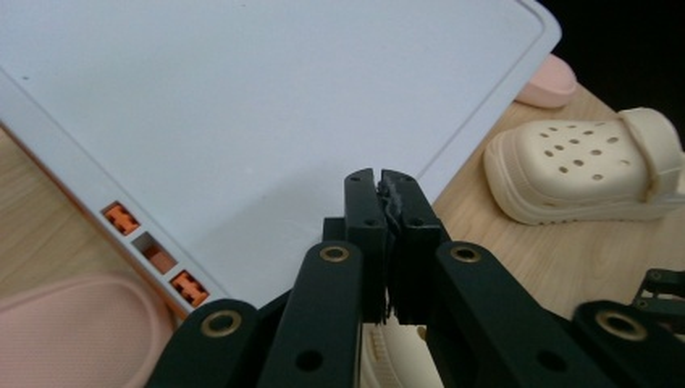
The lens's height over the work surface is 26.8 centimetres.
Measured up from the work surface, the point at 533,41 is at 17.0 centimetres.
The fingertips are 17.5 centimetres off the work surface.
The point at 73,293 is 1.9 centimetres above the work surface.
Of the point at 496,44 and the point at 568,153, the point at 568,153 is lower.
